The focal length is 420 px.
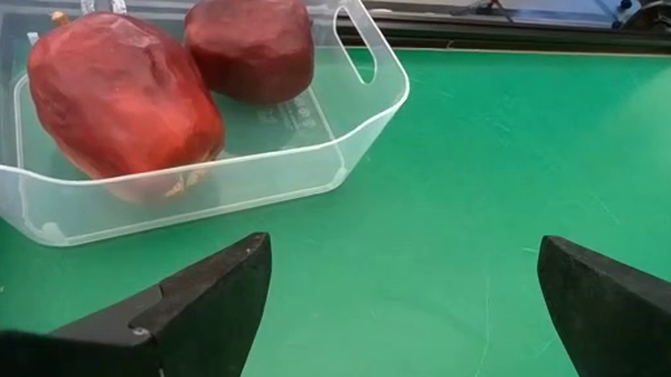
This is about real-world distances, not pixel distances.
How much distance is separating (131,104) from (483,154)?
0.840 ft

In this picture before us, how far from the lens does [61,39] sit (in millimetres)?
190

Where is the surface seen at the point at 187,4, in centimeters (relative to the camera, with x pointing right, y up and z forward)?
(-10.0, 12.6, 28.9)

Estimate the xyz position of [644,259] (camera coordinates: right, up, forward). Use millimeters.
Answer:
(243, -56, 319)

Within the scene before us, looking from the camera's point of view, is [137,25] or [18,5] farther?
[18,5]

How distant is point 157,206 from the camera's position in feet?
0.71

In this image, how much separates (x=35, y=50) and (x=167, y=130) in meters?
0.07

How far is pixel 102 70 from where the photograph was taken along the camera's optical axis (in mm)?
188

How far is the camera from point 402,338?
23.8cm

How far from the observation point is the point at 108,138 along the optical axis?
191 millimetres

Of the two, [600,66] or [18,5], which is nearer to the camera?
[18,5]

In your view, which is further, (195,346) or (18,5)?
(18,5)

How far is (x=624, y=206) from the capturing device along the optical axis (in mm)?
347

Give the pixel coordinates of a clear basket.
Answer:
[363,113]

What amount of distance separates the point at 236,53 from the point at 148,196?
0.10 m

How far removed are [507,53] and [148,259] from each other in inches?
15.19

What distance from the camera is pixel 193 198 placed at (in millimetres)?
224

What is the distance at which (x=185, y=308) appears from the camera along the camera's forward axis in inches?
2.84
